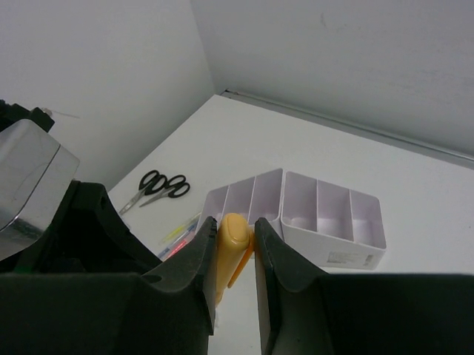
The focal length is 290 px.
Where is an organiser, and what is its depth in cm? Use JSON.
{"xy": [328, 221], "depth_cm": 51.4}
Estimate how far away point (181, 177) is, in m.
0.653
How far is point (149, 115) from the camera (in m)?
0.795
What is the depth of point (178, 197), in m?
0.619
